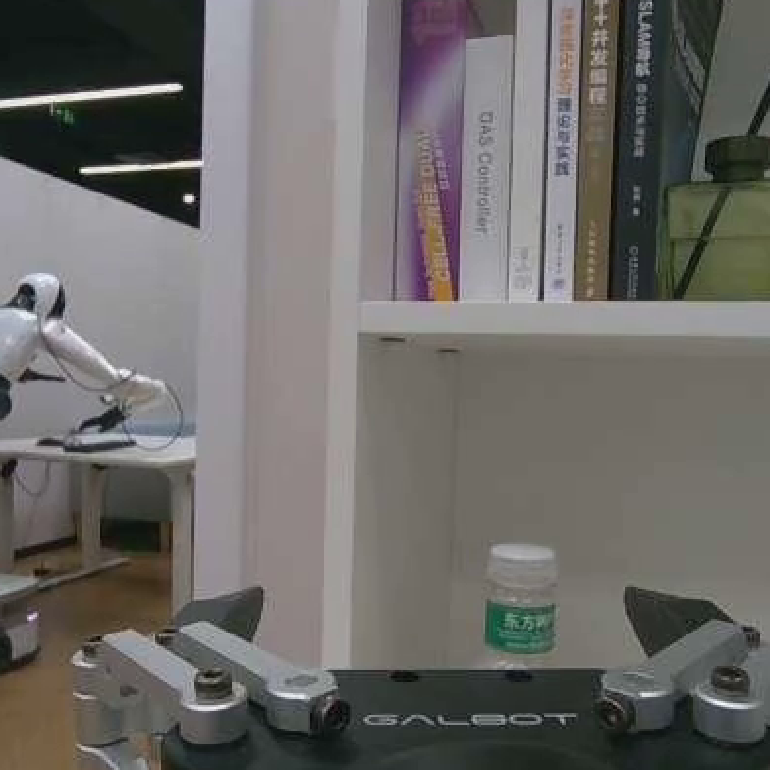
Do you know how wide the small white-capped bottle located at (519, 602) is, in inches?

1.5 in

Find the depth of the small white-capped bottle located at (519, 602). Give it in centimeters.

43.5 cm

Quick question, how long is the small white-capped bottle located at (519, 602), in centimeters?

6.2 cm

